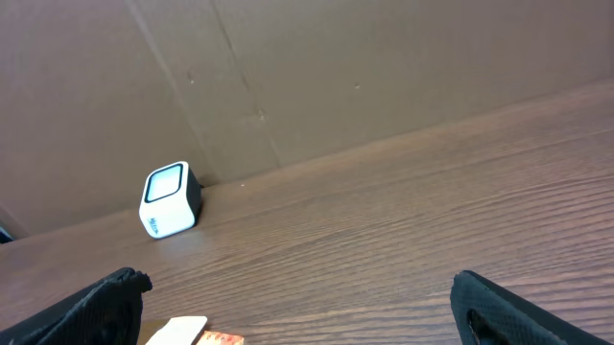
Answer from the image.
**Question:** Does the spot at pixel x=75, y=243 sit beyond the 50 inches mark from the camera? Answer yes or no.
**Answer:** no

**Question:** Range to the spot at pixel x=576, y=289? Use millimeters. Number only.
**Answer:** 245

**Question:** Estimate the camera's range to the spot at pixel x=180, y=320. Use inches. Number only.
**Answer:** 13.7

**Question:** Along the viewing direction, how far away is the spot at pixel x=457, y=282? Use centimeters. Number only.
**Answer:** 9.3

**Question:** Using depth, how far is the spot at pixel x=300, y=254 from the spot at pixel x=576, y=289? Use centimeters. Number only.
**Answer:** 26.7

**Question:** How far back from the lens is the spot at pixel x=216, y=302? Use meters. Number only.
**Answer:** 0.368

